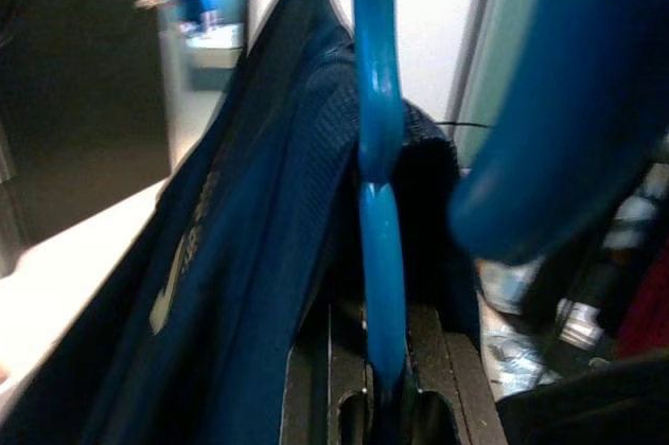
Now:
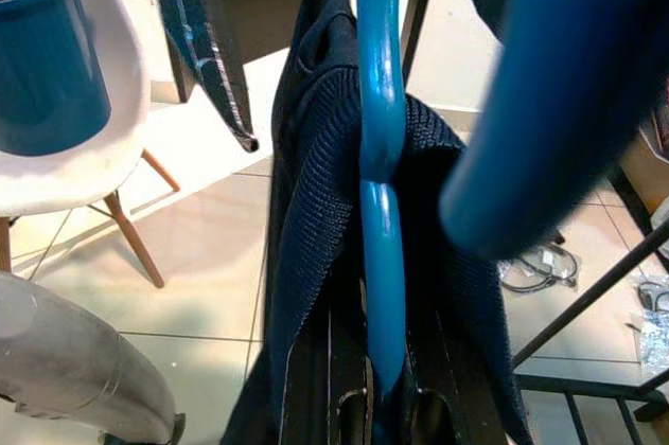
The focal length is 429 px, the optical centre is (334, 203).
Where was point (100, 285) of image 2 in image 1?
out of view
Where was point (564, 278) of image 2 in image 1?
hidden
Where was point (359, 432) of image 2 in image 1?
on the gripper
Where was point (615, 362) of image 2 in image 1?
hidden
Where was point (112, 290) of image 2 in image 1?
out of view
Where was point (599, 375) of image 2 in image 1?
hidden
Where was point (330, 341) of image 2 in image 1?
on the gripper
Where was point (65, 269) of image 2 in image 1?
out of view
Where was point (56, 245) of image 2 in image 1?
out of view
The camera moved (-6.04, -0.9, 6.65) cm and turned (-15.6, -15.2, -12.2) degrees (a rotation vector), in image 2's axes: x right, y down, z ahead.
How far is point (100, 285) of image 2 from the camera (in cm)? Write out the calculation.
Match in image 1: out of view, so can't triangulate
Depth by eye ≈ 97.0 cm
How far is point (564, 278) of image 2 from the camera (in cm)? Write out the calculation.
Match in image 1: hidden, so can't triangulate
Depth by eye ≈ 109.8 cm
